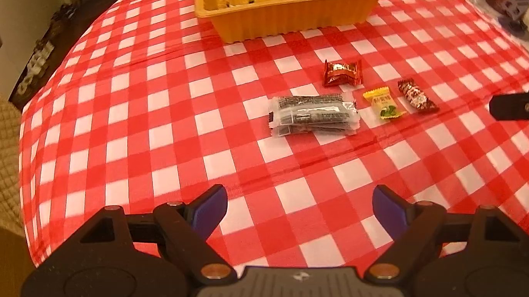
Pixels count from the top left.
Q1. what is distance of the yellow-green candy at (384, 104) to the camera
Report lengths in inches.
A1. The yellow-green candy at (384, 104) sits about 11.6in away.

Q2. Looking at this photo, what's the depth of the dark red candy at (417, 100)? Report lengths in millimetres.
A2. About 300mm from the camera.

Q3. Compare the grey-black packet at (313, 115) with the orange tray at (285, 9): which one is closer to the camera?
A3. The grey-black packet, I think.

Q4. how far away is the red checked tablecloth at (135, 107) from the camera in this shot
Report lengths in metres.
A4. About 0.304m from the camera.

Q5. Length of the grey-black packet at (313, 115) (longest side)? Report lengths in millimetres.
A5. It measures roughly 87mm.

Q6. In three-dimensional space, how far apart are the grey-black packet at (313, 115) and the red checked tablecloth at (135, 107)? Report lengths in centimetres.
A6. About 21.3cm.

